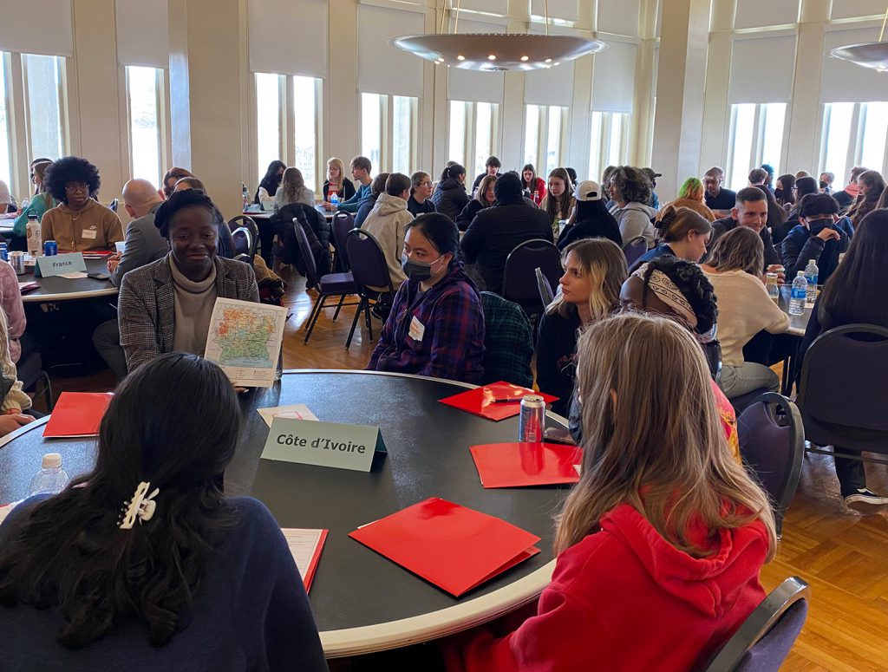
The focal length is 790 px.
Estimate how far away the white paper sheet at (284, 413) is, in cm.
226.2
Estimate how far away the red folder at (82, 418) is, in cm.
214.6
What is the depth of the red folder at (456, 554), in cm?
151.1
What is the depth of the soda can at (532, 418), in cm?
207.2
